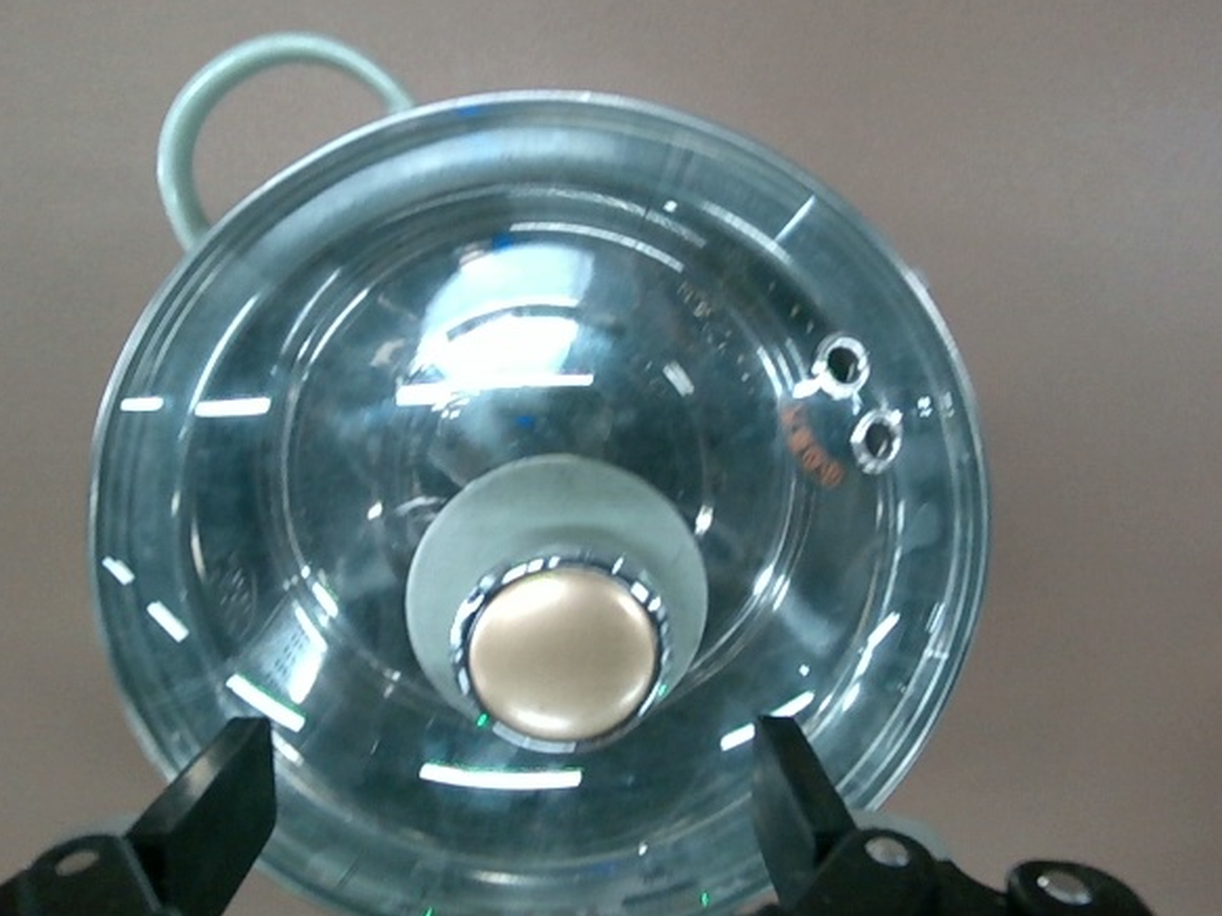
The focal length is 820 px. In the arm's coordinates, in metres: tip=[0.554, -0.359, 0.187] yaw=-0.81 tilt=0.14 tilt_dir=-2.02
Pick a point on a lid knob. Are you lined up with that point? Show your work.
Lid knob: pixel (562, 652)
Spot straight below the gripper: (515, 729)
Offset right in the picture ≈ 0.010 m
Offset up in the picture ≈ 0.017 m
Picture right, in the arm's axes = (cos(yaw), sin(yaw)) = (cos(-0.81), sin(-0.81)) = (0.689, -0.724)
Picture up, in the arm's axes = (-sin(yaw), cos(yaw)) = (0.724, 0.689)
Move = offset right × picture right + offset up × picture up = 0.010 × (0.689, -0.724) + 0.017 × (0.724, 0.689) = (0.019, 0.004) m
Goal = tip + move = (0.554, -0.359) + (0.019, 0.004) = (0.573, -0.355) m
Length of the move = √(0.019² + 0.004²) = 0.019 m
Lined up (within 0.02 m)? 0.019 < 0.02, so yes
